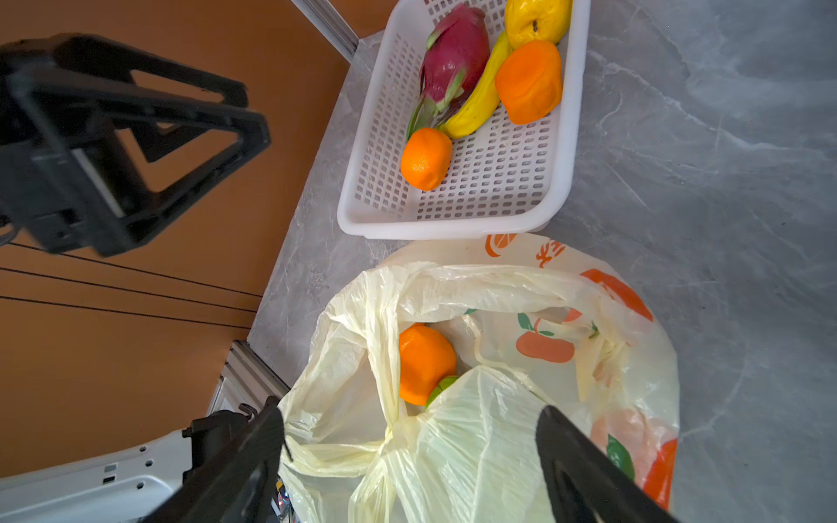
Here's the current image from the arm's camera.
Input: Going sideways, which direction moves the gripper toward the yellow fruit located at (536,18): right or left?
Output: right
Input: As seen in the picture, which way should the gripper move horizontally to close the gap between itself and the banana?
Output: right
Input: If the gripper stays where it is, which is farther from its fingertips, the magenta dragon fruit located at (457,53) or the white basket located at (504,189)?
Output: the magenta dragon fruit
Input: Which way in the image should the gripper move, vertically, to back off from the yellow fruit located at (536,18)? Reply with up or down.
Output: down
